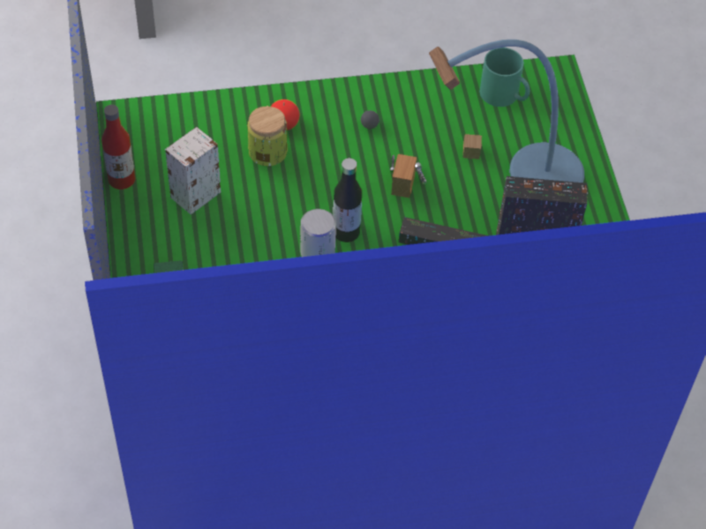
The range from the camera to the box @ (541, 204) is 3.08 m.
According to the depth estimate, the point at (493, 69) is 3.50 m from the camera.
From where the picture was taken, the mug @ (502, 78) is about 3.40 m away.
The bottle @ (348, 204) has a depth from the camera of 3.13 m.
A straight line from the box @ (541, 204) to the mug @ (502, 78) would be 0.44 m long.
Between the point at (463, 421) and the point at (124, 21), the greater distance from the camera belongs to the point at (124, 21).
